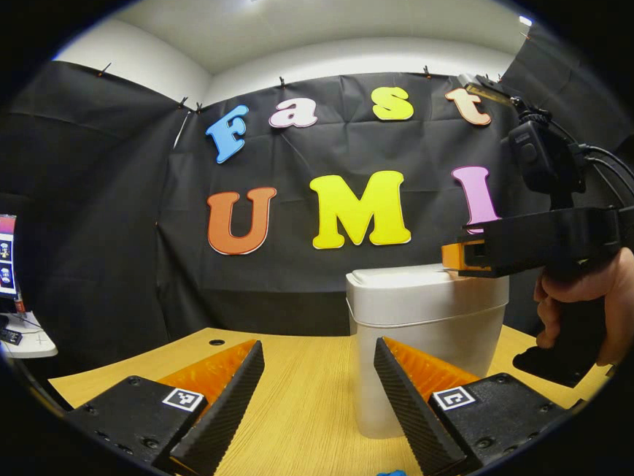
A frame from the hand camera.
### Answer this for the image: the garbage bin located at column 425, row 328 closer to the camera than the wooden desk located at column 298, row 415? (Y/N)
Y

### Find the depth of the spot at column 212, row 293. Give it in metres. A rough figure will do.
around 0.79 m

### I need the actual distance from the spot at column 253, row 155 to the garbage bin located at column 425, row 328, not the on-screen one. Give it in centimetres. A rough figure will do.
around 94 cm

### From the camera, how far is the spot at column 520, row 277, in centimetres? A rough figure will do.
around 61 cm

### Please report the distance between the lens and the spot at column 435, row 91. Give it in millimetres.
around 787 mm

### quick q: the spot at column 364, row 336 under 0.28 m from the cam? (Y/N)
Y

